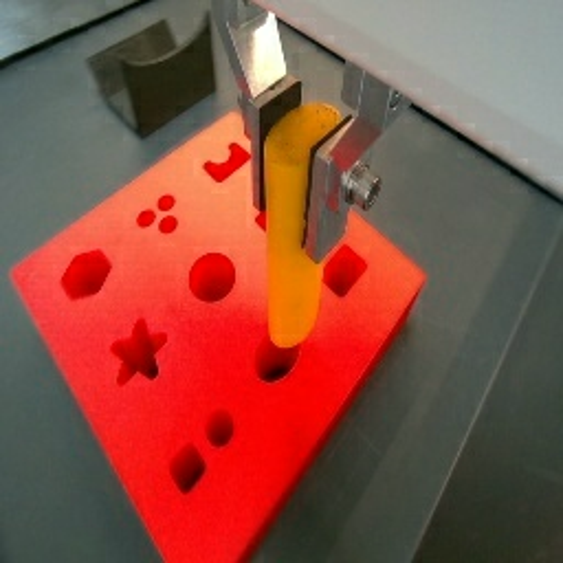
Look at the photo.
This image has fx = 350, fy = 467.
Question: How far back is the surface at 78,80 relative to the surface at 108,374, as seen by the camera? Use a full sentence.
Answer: Seen from the camera, the surface at 78,80 lies further off than the surface at 108,374 by about 23.9 cm.

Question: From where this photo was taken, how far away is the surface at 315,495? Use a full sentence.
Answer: The depth of the surface at 315,495 is 24.0 cm.

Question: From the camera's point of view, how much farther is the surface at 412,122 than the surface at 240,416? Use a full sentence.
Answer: The front-to-back separation from the surface at 240,416 back to the surface at 412,122 is 22.6 cm.

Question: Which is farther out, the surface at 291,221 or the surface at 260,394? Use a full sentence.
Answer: Out of the surface at 291,221 and the surface at 260,394, the one further from the camera is the surface at 260,394.

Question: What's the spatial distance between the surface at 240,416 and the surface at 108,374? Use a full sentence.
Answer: The segment joining the surface at 240,416 and the surface at 108,374 has a length of 8.9 cm.

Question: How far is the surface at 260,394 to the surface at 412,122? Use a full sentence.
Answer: Measured in 3D, the distance from the surface at 260,394 to the surface at 412,122 is 35.6 cm.

